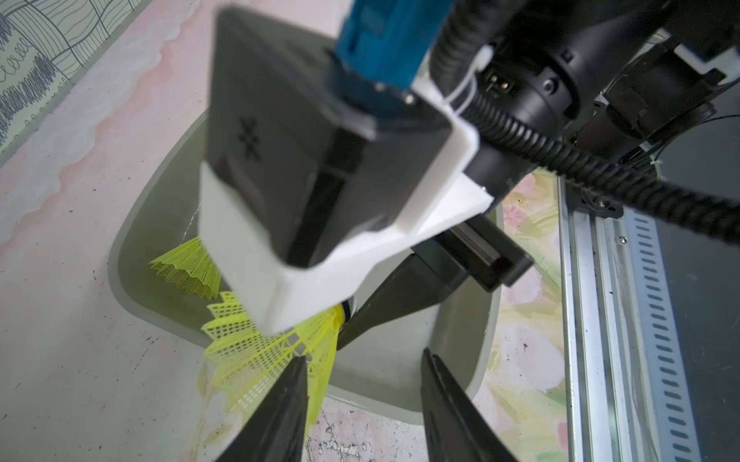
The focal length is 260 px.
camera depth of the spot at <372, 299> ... 4.8 inches.
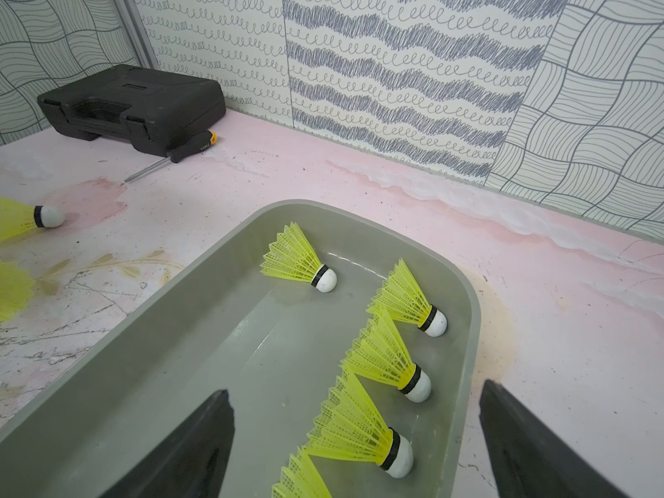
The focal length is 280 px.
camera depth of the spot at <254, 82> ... 23.6 inches.
